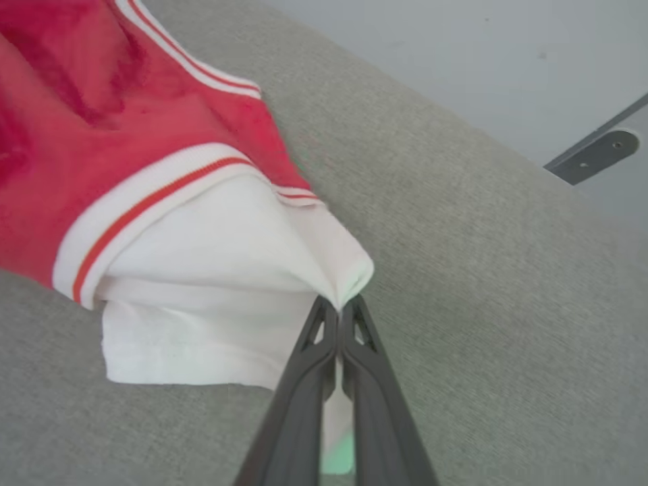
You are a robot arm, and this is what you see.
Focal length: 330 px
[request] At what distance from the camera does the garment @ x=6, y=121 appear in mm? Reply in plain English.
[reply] It's about 143 mm away.
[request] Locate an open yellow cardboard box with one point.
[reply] I can't answer that: there isn't an open yellow cardboard box in the photo.
